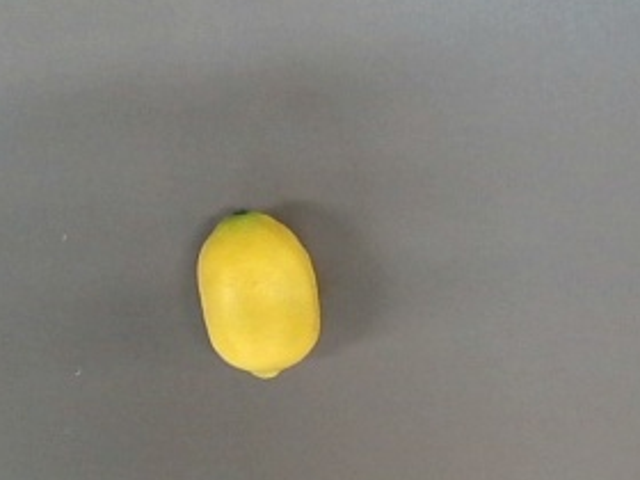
1. Measure the width of the lemon at pixel 252,273 from the image. Answer in cm.
5.8 cm
2. Say the depth of the lemon at pixel 252,273. Answer in cm.
44.4 cm
3. How long is the lemon at pixel 252,273, as best you can tell? Answer in cm.
8.6 cm
